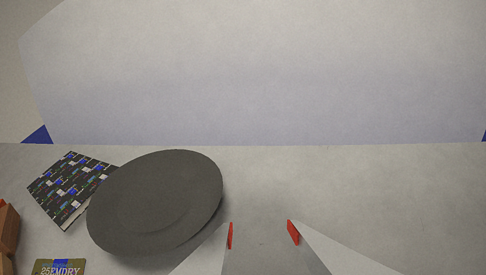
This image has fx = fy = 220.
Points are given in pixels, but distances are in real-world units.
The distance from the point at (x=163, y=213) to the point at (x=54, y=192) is 19.6 cm.
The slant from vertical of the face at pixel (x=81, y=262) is 90 degrees.
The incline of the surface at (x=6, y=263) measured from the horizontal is 90 degrees.
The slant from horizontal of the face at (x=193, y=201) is 26 degrees.
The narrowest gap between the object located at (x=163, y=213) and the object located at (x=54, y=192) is 0.6 cm.
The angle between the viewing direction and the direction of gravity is 59 degrees.
